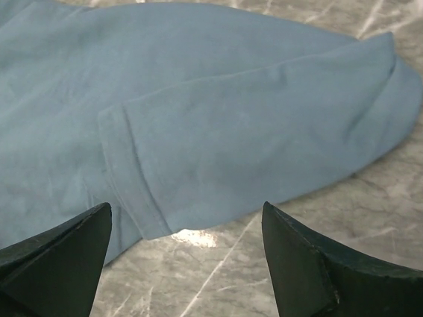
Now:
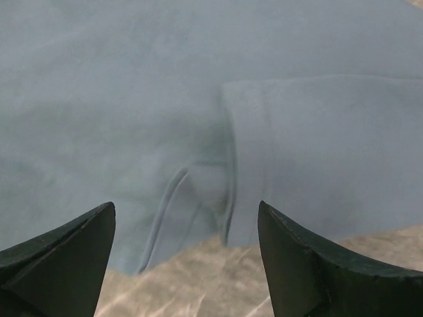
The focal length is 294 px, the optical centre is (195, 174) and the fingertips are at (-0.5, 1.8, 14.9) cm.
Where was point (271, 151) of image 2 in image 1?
[134, 151]
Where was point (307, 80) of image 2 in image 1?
[155, 93]
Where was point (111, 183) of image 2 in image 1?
[59, 204]
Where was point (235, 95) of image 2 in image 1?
[103, 117]
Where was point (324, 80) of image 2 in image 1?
[168, 90]
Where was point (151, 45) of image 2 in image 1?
[65, 98]
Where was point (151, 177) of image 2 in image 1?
[80, 194]
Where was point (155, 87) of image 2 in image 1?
[66, 126]
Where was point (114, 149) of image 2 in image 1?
[52, 177]
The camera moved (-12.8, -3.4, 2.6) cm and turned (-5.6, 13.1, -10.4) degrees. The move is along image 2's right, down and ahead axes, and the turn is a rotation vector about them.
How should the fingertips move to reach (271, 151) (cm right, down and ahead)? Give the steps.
In image 1: (134, 151)
Lens distortion: small
With the camera's turn undone = (134, 151) rotated by (5.6, -13.1, 10.4) degrees = (66, 101)
Parallax in x = 66 - 271 = -205 px
Pixels from centre = 66 - 195 = -129 px
Depth = (focal length · move right - pixels from centre · move ahead) / parallax = (294 · (-12.8) - (-129) · 2.6) / (-205) = (-3763.2 - (-335.4)) / (-205) = -3427.8 / (-205) = 16.7 cm
Right of the camera = (x - centre x) · depth / focal length = (271 - 195) · 16.7 / 294 = 4.3 cm
Down from the camera = (y - centre y) · depth / focal length = (151 - 174) · 16.7 / 294 = -1.3 cm
From the fingertips = (right, down, depth) - fingertips = (4.3, -1.3, 16.7) - (-0.5, 1.8, 14.9) = (4.8, -3.1, 1.8) cm
Between the fingers? no
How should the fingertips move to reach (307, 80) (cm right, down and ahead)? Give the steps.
In image 1: (155, 93)
Lens distortion: small
With the camera's turn undone = (155, 93) rotated by (5.6, -13.1, 10.4) degrees = (101, 43)
Parallax in x = 101 - 307 = -206 px
Pixels from centre = 101 - 195 = -94 px
Depth = (focal length · move right - pixels from centre · move ahead) / parallax = (294 · (-12.8) - (-94) · 2.6) / (-206) = (-3763.2 - (-244.4)) / (-206) = -3518.8 / (-206) = 17.1 cm
Right of the camera = (x - centre x) · depth / focal length = (307 - 195) · 17.1 / 294 = 6.5 cm
Down from the camera = (y - centre y) · depth / focal length = (80 - 174) · 17.1 / 294 = -5.5 cm
From the fingertips = (right, down, depth) - fingertips = (6.5, -5.5, 17.1) - (-0.5, 1.8, 14.9) = (7.0, -7.3, 2.2) cm
Between the fingers? no
